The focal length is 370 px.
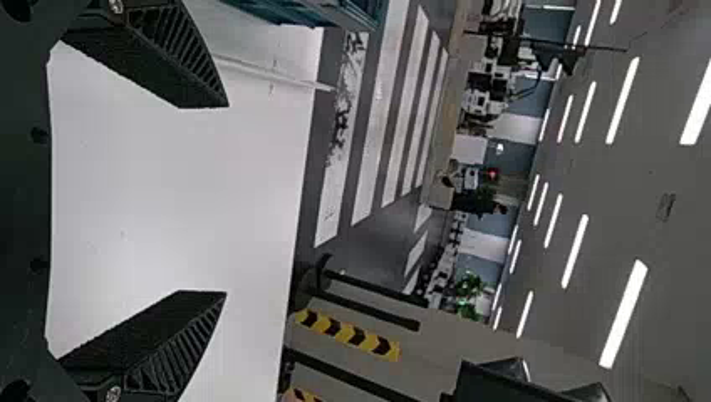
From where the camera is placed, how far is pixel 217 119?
463mm

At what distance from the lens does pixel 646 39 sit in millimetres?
4984

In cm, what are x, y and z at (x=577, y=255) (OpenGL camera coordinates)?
(346.2, -87.9, -563.5)

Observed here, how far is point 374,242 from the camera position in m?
4.375

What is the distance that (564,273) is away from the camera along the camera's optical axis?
610.6 centimetres

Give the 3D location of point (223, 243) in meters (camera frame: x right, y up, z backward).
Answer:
(-0.193, -0.065, -0.530)

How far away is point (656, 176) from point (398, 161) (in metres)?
2.708

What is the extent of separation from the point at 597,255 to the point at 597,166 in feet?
5.584

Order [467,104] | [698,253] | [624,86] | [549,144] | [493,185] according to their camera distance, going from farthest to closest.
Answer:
[493,185] > [549,144] > [467,104] > [624,86] > [698,253]

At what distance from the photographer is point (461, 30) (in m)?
5.898

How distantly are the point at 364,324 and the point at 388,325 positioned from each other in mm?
179

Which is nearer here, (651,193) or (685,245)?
(685,245)

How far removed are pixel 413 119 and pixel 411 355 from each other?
10.284 ft

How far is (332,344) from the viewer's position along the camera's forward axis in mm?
2630

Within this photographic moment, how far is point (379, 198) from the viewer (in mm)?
4116

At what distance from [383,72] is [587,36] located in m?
8.327

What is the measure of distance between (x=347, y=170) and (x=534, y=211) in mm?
9483

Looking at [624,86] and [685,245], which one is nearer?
[685,245]

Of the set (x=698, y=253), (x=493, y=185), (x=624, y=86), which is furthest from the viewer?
(x=493, y=185)

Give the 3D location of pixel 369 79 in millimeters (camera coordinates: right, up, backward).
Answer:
(114, 978, -2962)

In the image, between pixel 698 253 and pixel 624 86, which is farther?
pixel 624 86

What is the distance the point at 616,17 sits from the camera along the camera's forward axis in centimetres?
669.1

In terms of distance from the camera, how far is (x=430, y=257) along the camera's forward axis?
36.450 ft
